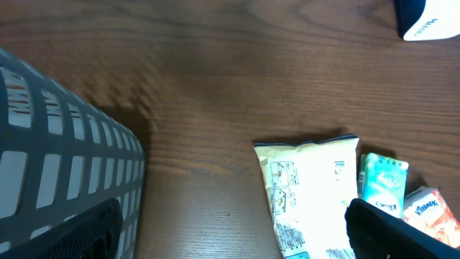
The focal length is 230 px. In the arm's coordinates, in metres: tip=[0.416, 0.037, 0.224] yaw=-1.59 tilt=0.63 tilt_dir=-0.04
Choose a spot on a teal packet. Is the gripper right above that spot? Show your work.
Teal packet: pixel (382, 178)
Spot straight below the gripper: (227, 182)
Error right in the picture ≈ 0.197 m
Error up in the picture ≈ 0.009 m
Picture right, in the arm's axes = (cos(yaw), sin(yaw)) = (cos(-1.59), sin(-1.59)) = (-0.019, -1.000)
Picture up, in the arm's axes = (-sin(yaw), cos(yaw)) = (1.000, -0.019)
Move = error right · picture right + error up · picture up = 0.197 · (-0.019, -1.000) + 0.009 · (1.000, -0.019) = (0.005, -0.197) m
Goal = tip + move = (0.416, 0.037) + (0.005, -0.197) = (0.421, -0.160) m
Length of the move = √(0.005² + (-0.197)²) = 0.197 m
Lined up (within 0.02 m)? 0.197 ≥ 0.02, so no
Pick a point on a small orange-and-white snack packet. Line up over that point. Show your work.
Small orange-and-white snack packet: pixel (428, 215)
Spot straight below the gripper: (227, 182)
Error right in the picture ≈ 0.253 m
Error up in the picture ≈ -0.036 m
Picture right, in the arm's axes = (cos(yaw), sin(yaw)) = (cos(-1.59), sin(-1.59)) = (-0.019, -1.000)
Picture up, in the arm's axes = (-sin(yaw), cos(yaw)) = (1.000, -0.019)
Move = error right · picture right + error up · picture up = 0.253 · (-0.019, -1.000) + (-0.036) · (1.000, -0.019) = (-0.041, -0.252) m
Goal = tip + move = (0.416, 0.037) + (-0.041, -0.252) = (0.375, -0.215) m
Length of the move = √((-0.041)² + (-0.252)²) = 0.255 m
Lined up already (within 0.02 m)? 0.255 ≥ 0.02, so no
